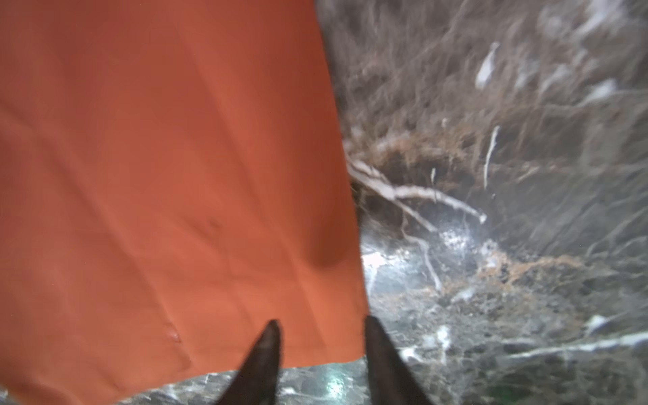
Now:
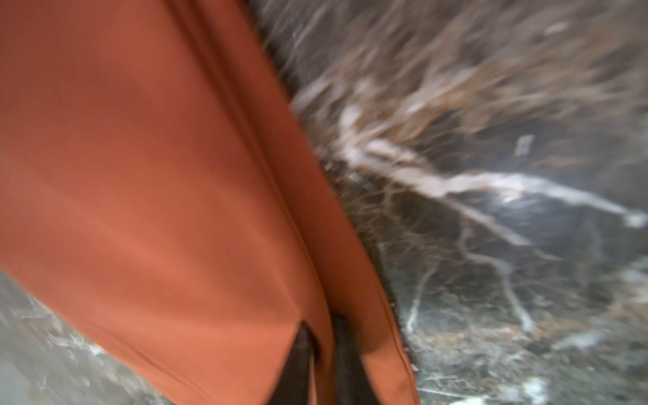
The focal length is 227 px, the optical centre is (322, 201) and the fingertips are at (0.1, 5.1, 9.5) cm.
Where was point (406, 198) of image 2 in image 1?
[373, 198]
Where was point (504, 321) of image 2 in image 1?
[425, 283]
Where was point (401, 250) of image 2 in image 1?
[368, 232]
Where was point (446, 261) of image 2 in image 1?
[393, 240]
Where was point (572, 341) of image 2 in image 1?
[461, 295]
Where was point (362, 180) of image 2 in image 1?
[349, 184]
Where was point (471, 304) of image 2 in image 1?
[407, 271]
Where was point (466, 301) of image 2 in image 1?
[404, 269]
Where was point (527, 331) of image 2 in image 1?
[437, 290]
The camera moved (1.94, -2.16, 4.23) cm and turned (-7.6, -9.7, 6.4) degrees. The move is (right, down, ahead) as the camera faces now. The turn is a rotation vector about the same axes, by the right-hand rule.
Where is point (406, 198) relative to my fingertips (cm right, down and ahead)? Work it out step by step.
In image 1: (373, 198)
Lens distortion: small
With the camera's turn undone = (373, 198) rotated by (7.6, 9.7, -6.4) degrees = (414, 158)
Parallax in y = 158 - 198 = -40 px
Pixels from centre = 158 - 201 = -43 px
Depth = (focal length * move down - pixels from centre * move ahead) / parallax = (227 * (-2.16) - (-43) * 4.23) / (-40) = (-490.32 - (-181.89)) / (-40) = -308.43 / (-40) = 7.7 cm
Right of the camera = (x - centre x) * depth / focal length = (406 - 322) * 7.7 / 227 = 2.8 cm
Down from the camera = (y - centre y) * depth / focal length = (198 - 201) * 7.7 / 227 = -0.1 cm
From the fingertips = (right, down, depth) - fingertips = (2.8, -0.1, 7.7) - (0.1, 5.1, 9.5) = (2.7, -5.2, -1.8) cm
Between the fingers? no
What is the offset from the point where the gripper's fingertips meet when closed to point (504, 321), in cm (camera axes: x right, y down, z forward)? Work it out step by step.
In image 1: (425, 283)
Lens distortion: small
With the camera's turn undone = (425, 283) rotated by (7.6, 9.7, -6.4) degrees = (478, 242)
Parallax in y = 242 - 321 = -79 px
Pixels from centre = 242 - 201 = 41 px
Depth = (focal length * move down - pixels from centre * move ahead) / parallax = (227 * (-2.16) - 41 * 4.23) / (-79) = (-490.32 - 173.43) / (-79) = -663.75 / (-79) = 8.4 cm
Right of the camera ~ 6.8 cm
Down from the camera ~ 4.1 cm
From the fingertips = (right, down, depth) - fingertips = (6.8, 4.1, 8.4) - (0.1, 5.1, 9.5) = (6.7, -1.0, -1.1) cm
Between the fingers? no
